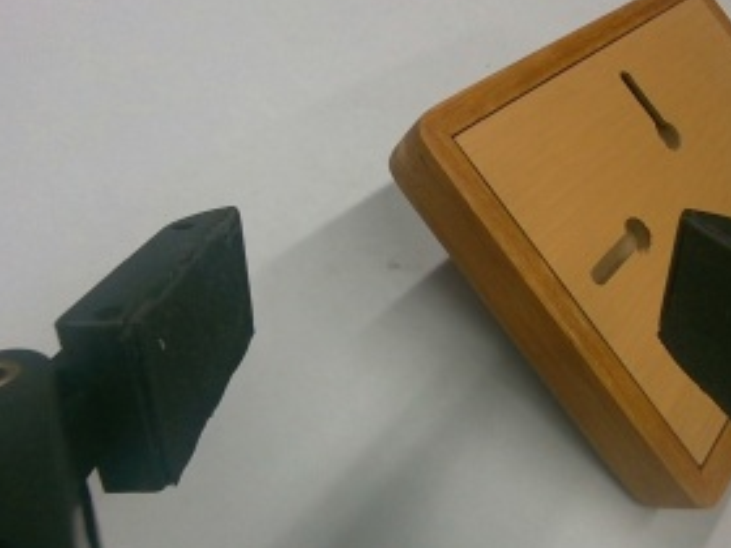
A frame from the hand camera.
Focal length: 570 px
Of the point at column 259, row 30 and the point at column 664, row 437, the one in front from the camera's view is the point at column 664, row 437.
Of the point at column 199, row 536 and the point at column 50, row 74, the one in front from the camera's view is the point at column 199, row 536.
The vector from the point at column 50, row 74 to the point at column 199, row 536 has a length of 17.5 centimeters.
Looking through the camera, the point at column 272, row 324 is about 16.8 centimeters away.
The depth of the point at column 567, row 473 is 15.2 centimeters.
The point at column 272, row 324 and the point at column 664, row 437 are 10.9 centimeters apart.
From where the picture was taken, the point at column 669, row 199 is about 16.5 centimeters away.
